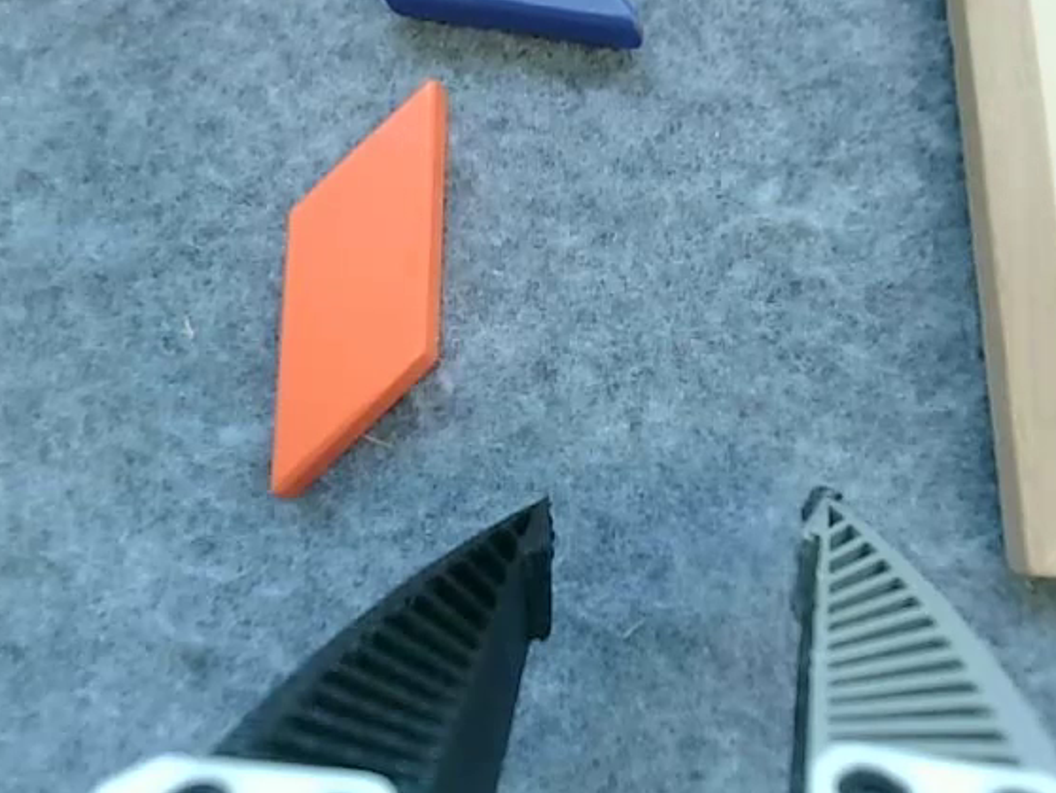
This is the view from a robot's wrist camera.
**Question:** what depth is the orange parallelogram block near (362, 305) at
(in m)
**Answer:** about 0.140 m

